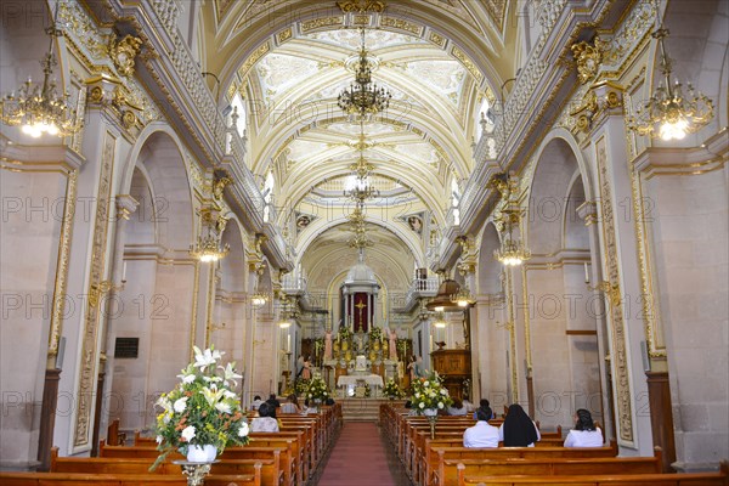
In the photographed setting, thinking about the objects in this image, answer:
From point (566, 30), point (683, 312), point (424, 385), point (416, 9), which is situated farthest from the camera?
point (416, 9)

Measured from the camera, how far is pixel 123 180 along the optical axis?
8.18 metres

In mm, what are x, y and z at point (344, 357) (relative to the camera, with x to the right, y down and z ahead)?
(-1104, 6324, 33250)

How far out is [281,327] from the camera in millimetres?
25359

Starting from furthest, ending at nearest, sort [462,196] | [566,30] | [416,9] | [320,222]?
[320,222] → [462,196] → [416,9] → [566,30]

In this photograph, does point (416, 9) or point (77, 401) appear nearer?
point (77, 401)

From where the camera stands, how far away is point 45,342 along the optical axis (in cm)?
636

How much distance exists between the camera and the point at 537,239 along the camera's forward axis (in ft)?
39.3

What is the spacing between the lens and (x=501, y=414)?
1534 cm

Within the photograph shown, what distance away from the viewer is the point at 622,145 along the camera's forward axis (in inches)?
292

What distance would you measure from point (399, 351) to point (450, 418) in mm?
24394

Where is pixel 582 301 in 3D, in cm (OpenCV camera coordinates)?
(419, 113, 1159)

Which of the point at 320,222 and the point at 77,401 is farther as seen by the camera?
the point at 320,222

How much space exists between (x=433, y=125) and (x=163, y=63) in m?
12.0

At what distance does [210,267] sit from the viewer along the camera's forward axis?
12516 mm

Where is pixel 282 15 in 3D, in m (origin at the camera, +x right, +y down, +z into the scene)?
(-1.90, -5.28, 13.98)

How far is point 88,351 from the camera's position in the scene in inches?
280

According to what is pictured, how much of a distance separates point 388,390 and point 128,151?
16.5 metres

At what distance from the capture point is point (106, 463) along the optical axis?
535 cm

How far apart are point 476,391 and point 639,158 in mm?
11848

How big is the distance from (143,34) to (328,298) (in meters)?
31.9

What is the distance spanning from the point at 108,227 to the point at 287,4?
328 inches

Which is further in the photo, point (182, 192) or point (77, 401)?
point (182, 192)
